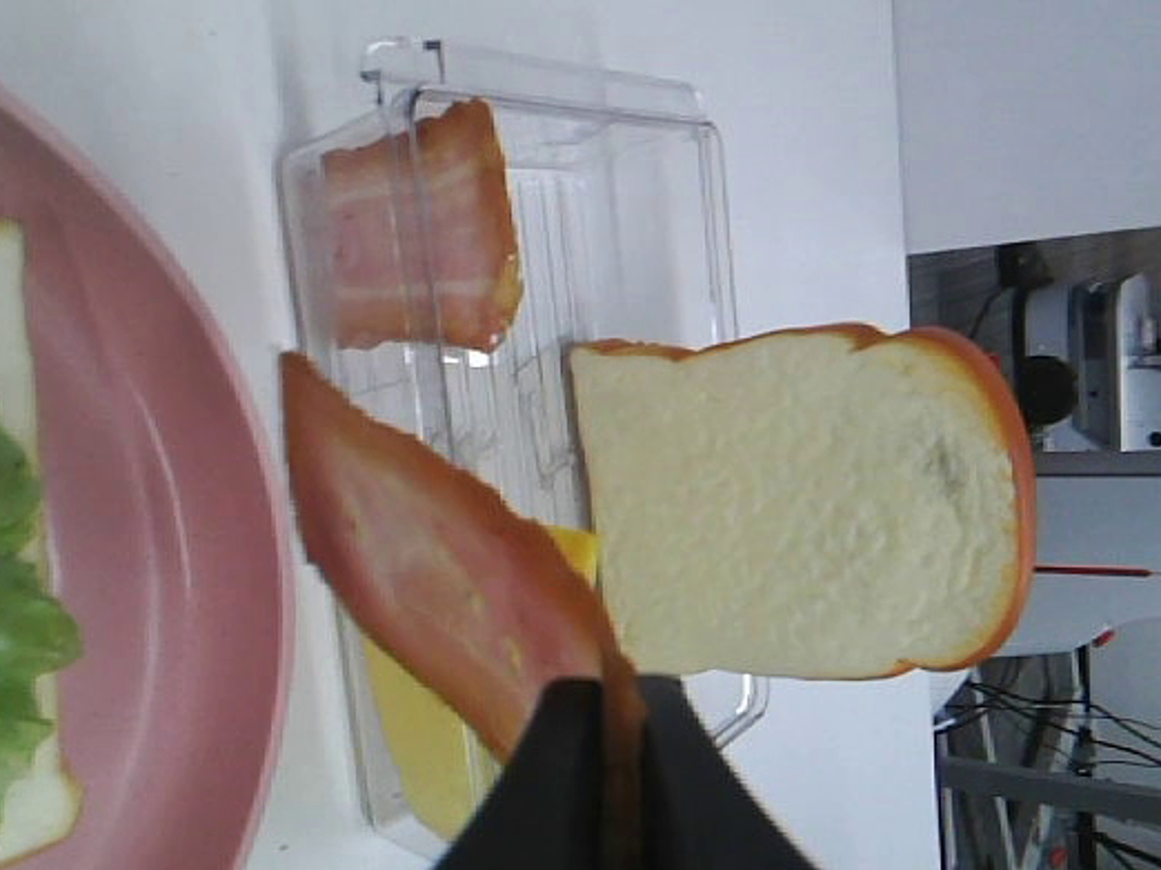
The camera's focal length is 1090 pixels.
**Question:** Could you estimate the x, y, z coordinates of the bread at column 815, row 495 relative to the camera? I'd like them in cm, and the axes are x right, y down, z forward.
**Answer:** (6.0, 0.8, 31.3)

